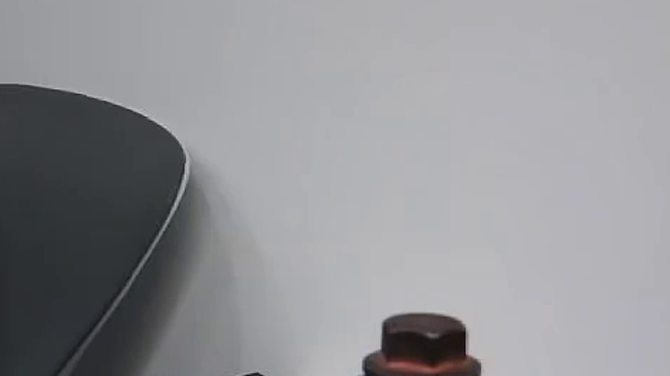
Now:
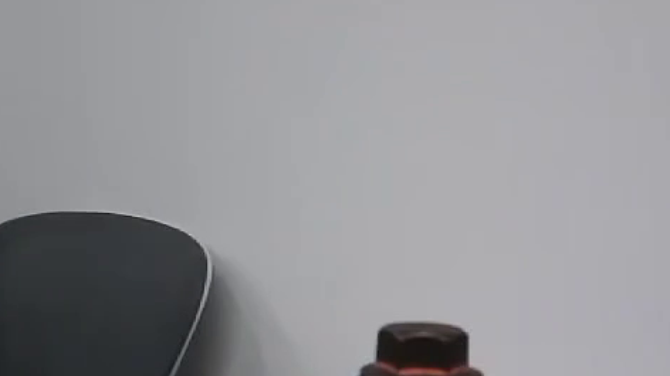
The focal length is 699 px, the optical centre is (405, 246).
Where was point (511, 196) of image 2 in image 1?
[518, 137]
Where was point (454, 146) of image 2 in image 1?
[466, 76]
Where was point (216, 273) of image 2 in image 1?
[192, 173]
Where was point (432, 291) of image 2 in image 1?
[420, 224]
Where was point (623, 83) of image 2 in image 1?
[657, 33]
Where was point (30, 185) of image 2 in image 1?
out of view
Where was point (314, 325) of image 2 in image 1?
[291, 242]
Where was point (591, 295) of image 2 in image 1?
[584, 250]
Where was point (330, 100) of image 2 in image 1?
[338, 5]
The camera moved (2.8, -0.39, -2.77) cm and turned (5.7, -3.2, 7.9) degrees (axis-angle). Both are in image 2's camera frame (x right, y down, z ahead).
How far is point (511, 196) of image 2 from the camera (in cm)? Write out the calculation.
In image 1: (518, 137)
Lens distortion: small
Without the rotation = (518, 137) rotated by (-5.7, 3.2, -7.9) degrees = (545, 189)
Disparity in x = 545 - 511 = 34 px
Pixels from centre = 545 - 405 = 140 px
Depth = (focal length * move right - pixels from centre * move ahead) / disparity = (699 * 2.8 - 140 * (-2.77)) / 34 = (1957.2 - (-387.8)) / 34 = 2345 / 34 = 69.0 cm
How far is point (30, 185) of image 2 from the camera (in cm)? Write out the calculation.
In image 1: out of view, so can't triangulate
Depth by eye ≈ 116.5 cm
